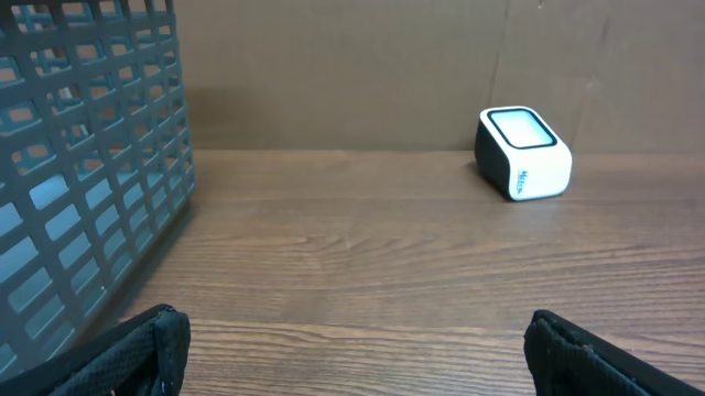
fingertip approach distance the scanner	354 mm
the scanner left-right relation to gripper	right
